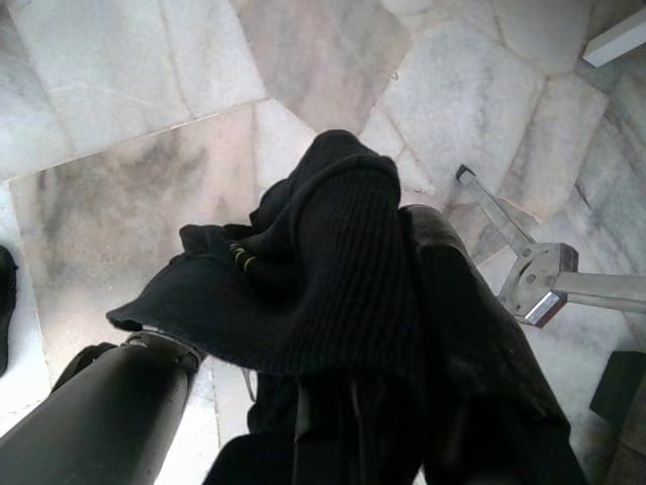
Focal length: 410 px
### Can you tell me which is farther away, point (x=506, y=159) or point (x=153, y=382)?
point (x=506, y=159)

### Point (x=491, y=238) — depth? I need it in cm. Digits only.
72.8

### Measure how far point (x=153, y=382) and point (x=506, y=159) are from each other. I need it in cm. Digits only.
69.4

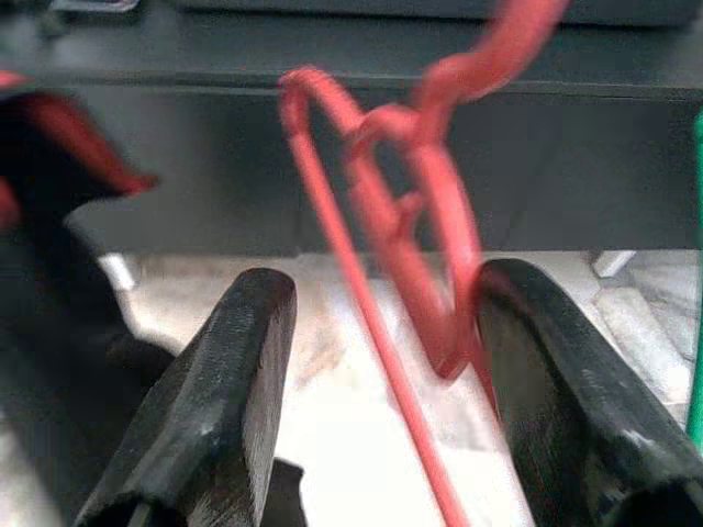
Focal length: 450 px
### Can you tell me which is farther away, point (x=144, y=283) or point (x=413, y=262)?
point (x=144, y=283)

### Point (x=580, y=289) — depth? I need it in cm. Digits only.
102.6

### Measure how far point (x=186, y=295) and point (x=377, y=412) are from each other. I need it in cm. Digits only.
46.0

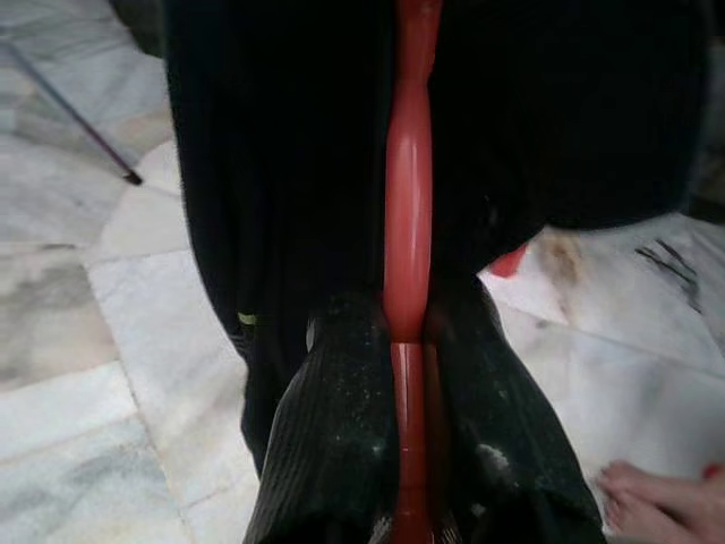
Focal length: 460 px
### Can you tell me which is farther away, point (x=56, y=229) or point (x=154, y=518)?
point (x=56, y=229)

### Point (x=232, y=466) — depth? I need it in cm. Digits only.
77.2

### Measure how far point (x=672, y=415) and point (x=56, y=229) are from each other. I need it in cm. Digits only.
134.0

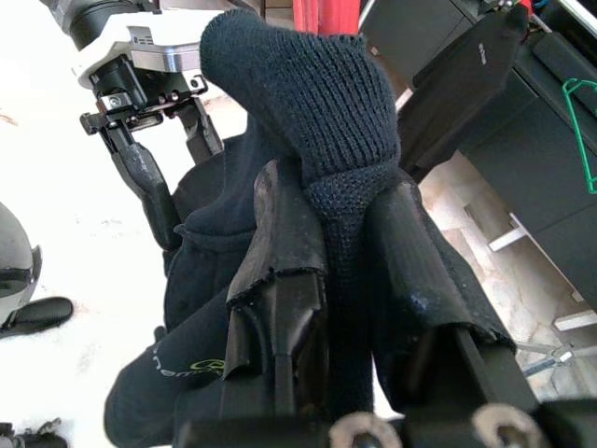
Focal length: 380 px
### Can you tell me which is farther away, point (x=25, y=426) or point (x=352, y=261)?
point (x=25, y=426)

### Point (x=485, y=34) — depth? I need it in cm. Digits only.
86.9

### Measure how far point (x=252, y=19) and point (x=485, y=34) are from each other. I need it in cm. Digits only.
98.2

